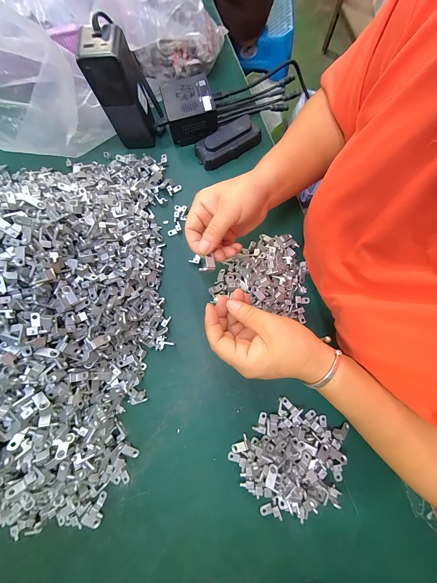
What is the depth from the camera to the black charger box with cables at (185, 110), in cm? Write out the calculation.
Opposite edges: (182, 78), (197, 142)
True size across the line of sight ~ 10.7 cm
Apparent size = sqrt((197 - 182)**2 + (142 - 78)**2) = 66 px
Focal length ~ 220 px
Distance from the camera = focal length * true size / apparent size = 220 * 10.7 / 66 = 35.7 cm
